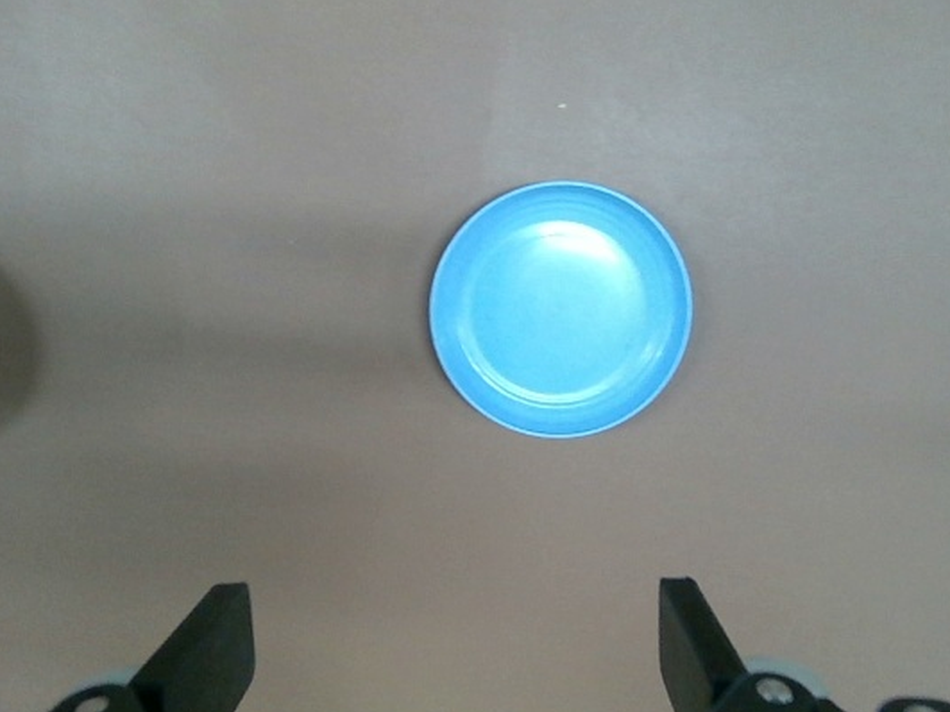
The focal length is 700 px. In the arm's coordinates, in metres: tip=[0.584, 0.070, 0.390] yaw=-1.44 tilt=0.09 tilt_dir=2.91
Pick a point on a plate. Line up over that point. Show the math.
Plate: pixel (562, 308)
Spot straight below the gripper: (499, 316)
Offset right in the image ≈ 0.049 m
Offset up in the image ≈ 0.006 m
Image right, in the arm's axes = (cos(yaw), sin(yaw)) = (cos(-1.44), sin(-1.44)) = (0.130, -0.991)
Image up, in the arm's axes = (-sin(yaw), cos(yaw)) = (0.991, 0.130)
Move = offset right × image right + offset up × image up = 0.049 × (0.130, -0.991) + 0.006 × (0.991, 0.130) = (0.012, -0.048) m
New position = tip + move = (0.584, 0.070) + (0.012, -0.048) = (0.596, 0.022) m
Length of the move = √(0.012² + (-0.048)²) = 0.049 m
Lined up to begin with (within 0.02 m)? 0.049 ≥ 0.02, so no
